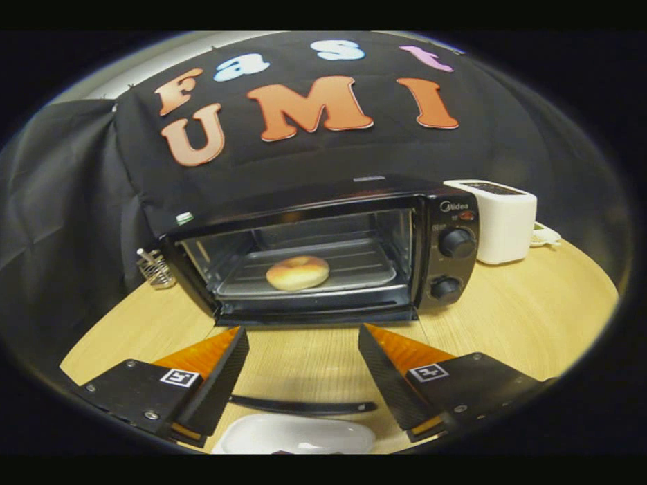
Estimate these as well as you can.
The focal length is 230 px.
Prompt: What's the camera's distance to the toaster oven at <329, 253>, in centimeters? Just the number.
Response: 36.2

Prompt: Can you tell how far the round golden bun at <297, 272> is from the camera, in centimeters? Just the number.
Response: 26.1

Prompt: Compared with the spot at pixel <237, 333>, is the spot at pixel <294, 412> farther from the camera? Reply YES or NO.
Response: YES

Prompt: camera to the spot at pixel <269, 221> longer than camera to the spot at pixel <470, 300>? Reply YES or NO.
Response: NO

